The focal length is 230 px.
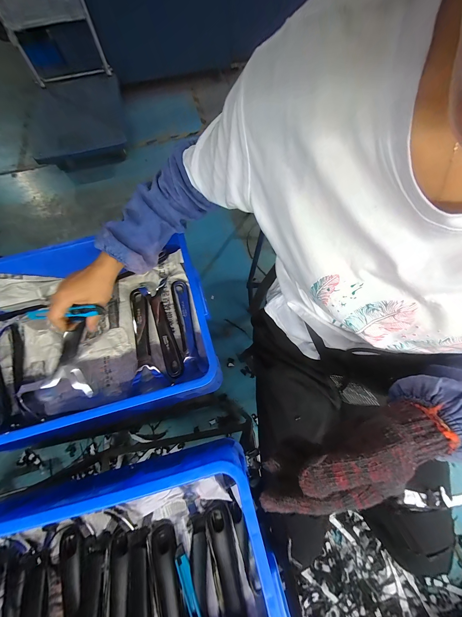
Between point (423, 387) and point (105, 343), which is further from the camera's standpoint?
point (105, 343)

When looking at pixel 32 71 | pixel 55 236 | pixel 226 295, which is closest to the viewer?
pixel 226 295

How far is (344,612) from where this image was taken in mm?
706

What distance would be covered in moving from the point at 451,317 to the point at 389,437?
12.5 centimetres

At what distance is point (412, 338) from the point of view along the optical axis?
26.7 centimetres

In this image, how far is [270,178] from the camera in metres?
0.232

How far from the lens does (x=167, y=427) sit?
952 millimetres

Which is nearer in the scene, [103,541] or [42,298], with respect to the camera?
[103,541]

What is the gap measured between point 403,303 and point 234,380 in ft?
2.856

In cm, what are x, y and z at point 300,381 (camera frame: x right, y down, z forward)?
(13.3, 13.9, 44.2)

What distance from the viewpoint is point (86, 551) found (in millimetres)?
389

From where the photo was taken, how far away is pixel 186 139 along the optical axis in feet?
5.269

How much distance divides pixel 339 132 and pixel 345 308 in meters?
0.177

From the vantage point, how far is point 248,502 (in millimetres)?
269

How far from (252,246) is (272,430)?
1.039m

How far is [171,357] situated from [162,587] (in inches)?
13.81

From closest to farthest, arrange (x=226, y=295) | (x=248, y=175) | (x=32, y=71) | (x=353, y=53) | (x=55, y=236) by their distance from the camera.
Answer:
(x=353, y=53) → (x=248, y=175) → (x=226, y=295) → (x=55, y=236) → (x=32, y=71)

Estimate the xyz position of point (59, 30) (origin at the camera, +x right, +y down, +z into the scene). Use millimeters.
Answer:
(-1192, -1927, 1616)

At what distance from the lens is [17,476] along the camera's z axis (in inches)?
36.29

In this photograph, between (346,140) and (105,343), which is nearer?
(346,140)

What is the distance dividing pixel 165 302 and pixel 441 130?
454 mm

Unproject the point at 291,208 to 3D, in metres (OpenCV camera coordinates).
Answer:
(0.062, -0.101, 0.237)

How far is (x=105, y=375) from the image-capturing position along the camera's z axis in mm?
463
